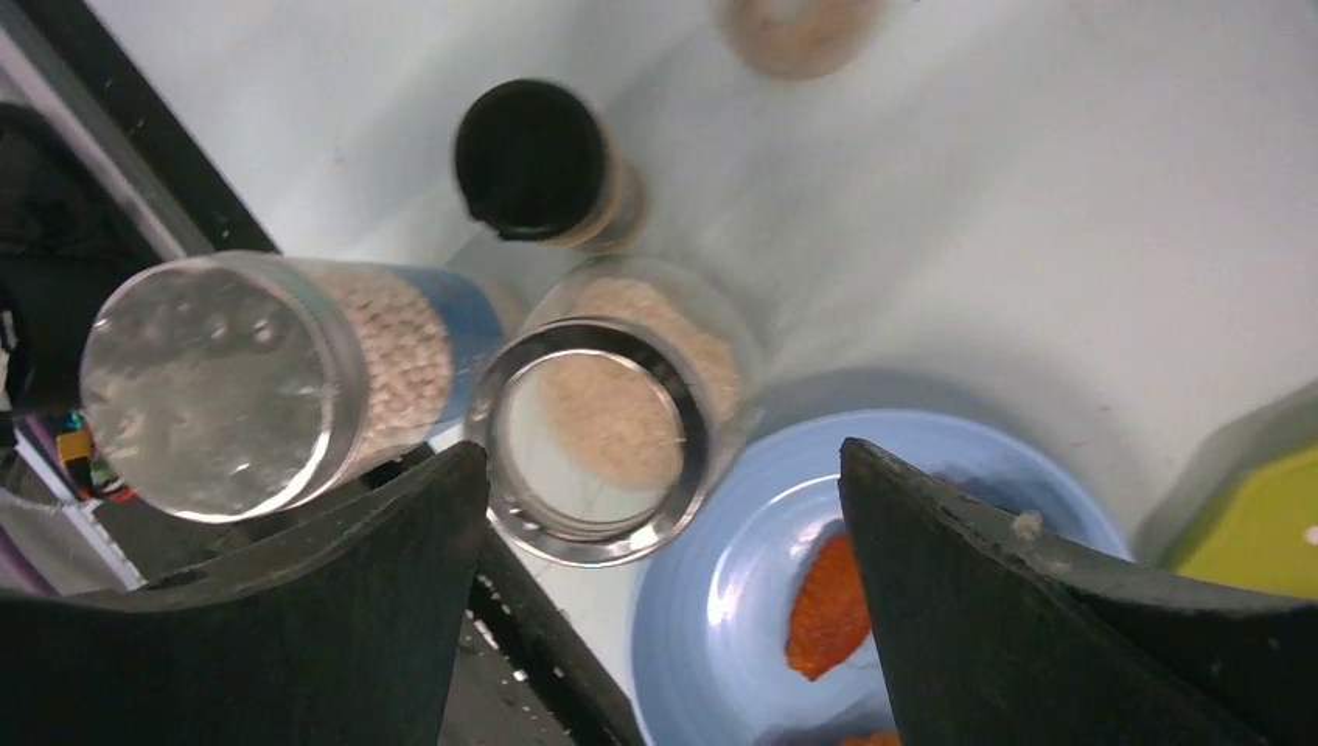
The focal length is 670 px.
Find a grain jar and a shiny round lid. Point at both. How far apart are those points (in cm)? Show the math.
Grain jar: at (277, 366), depth ~ 13.6 cm
Shiny round lid: at (207, 372), depth ~ 13.7 cm
Offset in the image plane ~ 1.5 cm
Depth offset = 13.7 - 13.6 = 0.1 cm
Total distance = sqrt(offset in the image plane**2 + depth offset**2) = sqrt(1.5**2 + 0.1**2) = 1.5 cm
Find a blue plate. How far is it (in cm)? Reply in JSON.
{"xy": [715, 684], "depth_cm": 29.1}
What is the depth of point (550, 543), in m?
0.18
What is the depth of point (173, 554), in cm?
30.3
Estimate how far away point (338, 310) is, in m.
0.14
